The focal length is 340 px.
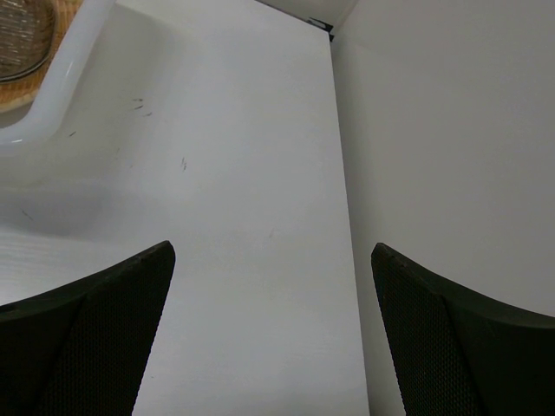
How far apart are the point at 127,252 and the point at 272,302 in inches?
6.37

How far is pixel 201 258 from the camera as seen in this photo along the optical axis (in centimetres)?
36.6

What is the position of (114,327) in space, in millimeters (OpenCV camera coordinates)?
(-50, 35, 98)

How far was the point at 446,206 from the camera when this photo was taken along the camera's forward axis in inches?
14.32

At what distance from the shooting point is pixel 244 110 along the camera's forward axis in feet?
1.567

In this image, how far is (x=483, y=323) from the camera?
0.064 m

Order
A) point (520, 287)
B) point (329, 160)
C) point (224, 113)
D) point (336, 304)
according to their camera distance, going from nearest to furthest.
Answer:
point (520, 287) < point (336, 304) < point (224, 113) < point (329, 160)

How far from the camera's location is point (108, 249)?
12.97 inches

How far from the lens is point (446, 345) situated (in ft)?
0.260

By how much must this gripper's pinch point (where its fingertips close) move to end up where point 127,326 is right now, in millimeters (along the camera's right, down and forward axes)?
(-44, 19, -43)

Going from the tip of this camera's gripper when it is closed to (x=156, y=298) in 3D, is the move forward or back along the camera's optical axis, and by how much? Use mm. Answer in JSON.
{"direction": "back", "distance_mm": 20}

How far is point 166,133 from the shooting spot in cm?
40.9

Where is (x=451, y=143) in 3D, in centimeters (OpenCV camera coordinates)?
(18.2, -6.8, 37.1)

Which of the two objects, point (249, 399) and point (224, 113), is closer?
point (249, 399)

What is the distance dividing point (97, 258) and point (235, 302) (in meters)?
0.142

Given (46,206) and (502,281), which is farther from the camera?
(46,206)

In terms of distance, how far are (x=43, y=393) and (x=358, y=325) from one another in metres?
0.387

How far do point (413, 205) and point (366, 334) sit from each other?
17.1 centimetres

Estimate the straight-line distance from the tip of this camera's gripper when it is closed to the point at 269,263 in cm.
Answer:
25.4

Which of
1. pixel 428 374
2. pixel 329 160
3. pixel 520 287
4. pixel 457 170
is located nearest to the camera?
pixel 428 374

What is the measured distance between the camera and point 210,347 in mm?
333

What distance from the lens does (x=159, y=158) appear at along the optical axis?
0.392 meters

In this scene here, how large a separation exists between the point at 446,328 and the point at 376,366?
0.370 m

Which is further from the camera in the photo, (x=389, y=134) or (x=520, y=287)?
(x=389, y=134)

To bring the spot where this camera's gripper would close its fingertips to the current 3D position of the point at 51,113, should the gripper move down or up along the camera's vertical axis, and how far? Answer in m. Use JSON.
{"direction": "up", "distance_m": 0.084}

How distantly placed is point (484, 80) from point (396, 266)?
1.052 ft

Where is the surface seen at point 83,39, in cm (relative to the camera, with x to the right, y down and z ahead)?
(-16.2, -13.4, 27.0)
